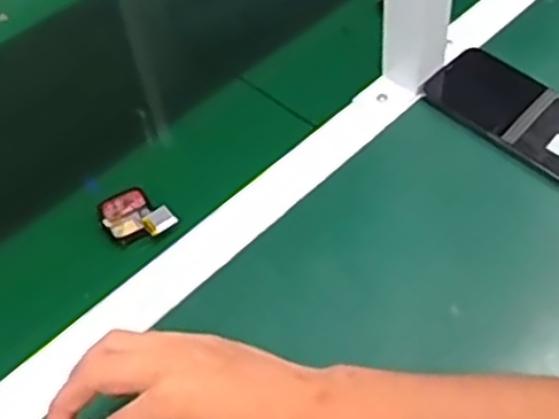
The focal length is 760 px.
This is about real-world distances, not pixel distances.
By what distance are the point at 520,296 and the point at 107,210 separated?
1.005 feet

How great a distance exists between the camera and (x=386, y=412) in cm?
40.5

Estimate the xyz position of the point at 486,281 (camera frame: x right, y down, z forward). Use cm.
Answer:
(14.3, 5.0, 52.1)

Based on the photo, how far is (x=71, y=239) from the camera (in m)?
0.57

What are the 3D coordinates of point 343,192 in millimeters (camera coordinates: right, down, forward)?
(48, -13, 565)

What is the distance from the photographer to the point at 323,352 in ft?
1.68

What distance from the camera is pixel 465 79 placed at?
61.7 centimetres

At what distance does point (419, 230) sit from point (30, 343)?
280 millimetres

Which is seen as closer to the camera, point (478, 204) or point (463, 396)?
point (463, 396)

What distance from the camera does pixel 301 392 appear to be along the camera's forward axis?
0.41 m

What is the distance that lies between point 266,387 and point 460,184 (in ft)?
0.78

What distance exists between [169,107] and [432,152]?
529 millimetres

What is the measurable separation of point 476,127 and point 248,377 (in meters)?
0.30

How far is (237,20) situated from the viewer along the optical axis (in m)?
0.79

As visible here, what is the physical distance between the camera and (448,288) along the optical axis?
0.52 meters

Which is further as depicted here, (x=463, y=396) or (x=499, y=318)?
(x=499, y=318)

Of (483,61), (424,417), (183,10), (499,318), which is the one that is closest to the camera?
(424,417)

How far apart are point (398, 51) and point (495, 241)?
180 millimetres

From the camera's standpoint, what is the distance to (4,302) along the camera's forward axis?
0.55 meters

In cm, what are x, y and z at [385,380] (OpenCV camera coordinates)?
(5.8, 9.4, 42.0)

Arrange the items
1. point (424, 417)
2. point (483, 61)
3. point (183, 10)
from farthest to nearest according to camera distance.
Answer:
point (183, 10), point (483, 61), point (424, 417)

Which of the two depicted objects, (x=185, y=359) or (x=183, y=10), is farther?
(x=183, y=10)

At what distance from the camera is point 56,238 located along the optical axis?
573 mm
